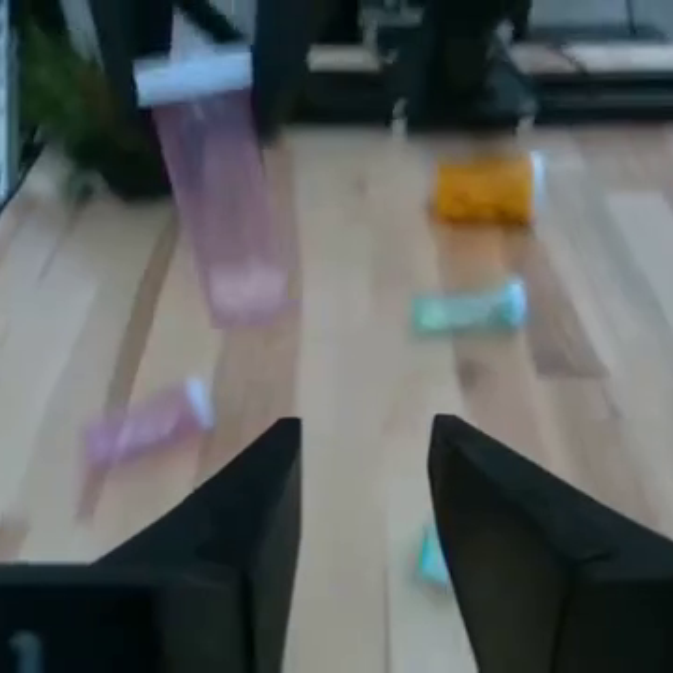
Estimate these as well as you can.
A gripper closing on the pink bottle at (193, 90) needs an opening of about 0.9 inches.
The physical length of the pink bottle at (193, 90) comes to roughly 2.8 inches.
The distance between the lens and the pink bottle at (193, 90) is 5.4 inches.
